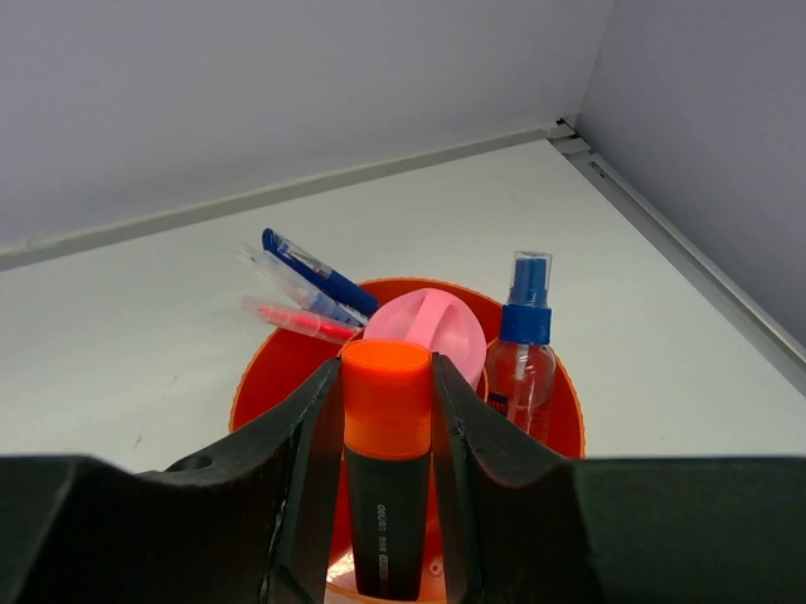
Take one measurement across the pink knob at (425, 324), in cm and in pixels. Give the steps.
Actual size: about 3.8 cm
Endpoints: (384, 306), (485, 351)
Apparent size = sqrt((485 - 384)^2 + (351 - 306)^2) = 111 px
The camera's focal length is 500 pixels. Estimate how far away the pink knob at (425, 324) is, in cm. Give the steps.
Depth = focal length * actual size / apparent size = 500 * 3.8 / 111 = 17.1 cm
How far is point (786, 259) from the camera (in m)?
0.385
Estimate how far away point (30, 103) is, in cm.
34.9
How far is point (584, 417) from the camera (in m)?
0.316
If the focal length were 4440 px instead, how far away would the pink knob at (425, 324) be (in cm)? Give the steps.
Depth = focal length * actual size / apparent size = 4440 * 3.8 / 111 = 152.0 cm
